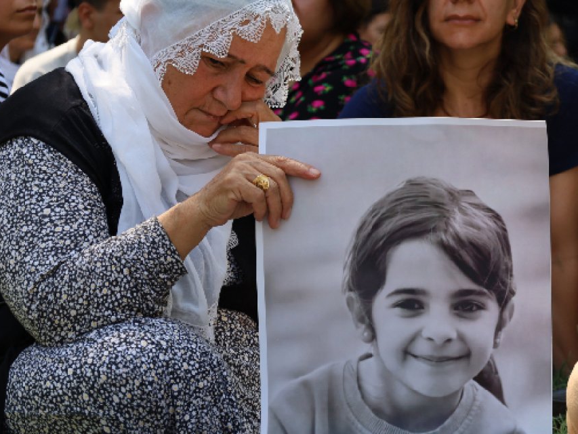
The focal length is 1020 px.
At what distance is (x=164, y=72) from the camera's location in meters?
2.38

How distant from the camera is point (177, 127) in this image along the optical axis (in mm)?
2394

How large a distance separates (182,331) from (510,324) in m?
0.67

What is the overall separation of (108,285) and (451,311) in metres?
0.69

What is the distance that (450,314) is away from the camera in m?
2.03

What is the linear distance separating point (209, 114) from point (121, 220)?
0.36m

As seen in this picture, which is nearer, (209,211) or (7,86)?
(209,211)

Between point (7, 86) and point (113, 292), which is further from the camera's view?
point (7, 86)

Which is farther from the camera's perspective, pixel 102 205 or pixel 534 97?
pixel 534 97

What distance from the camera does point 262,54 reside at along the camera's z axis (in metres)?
2.38

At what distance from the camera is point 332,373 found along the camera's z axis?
6.74 feet

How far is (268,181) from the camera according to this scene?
201 centimetres

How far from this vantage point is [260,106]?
251cm

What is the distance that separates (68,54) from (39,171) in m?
2.74

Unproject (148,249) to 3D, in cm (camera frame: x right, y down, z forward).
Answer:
(-28, 6, 206)

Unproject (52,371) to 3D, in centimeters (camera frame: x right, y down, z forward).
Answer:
(-48, 31, 205)

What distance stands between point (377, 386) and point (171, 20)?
0.96 meters

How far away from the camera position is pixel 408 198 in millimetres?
2059

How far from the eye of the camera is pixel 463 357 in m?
2.03

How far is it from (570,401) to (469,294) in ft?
1.12

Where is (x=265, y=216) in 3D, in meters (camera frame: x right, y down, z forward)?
(-0.05, 0.00, 2.06)
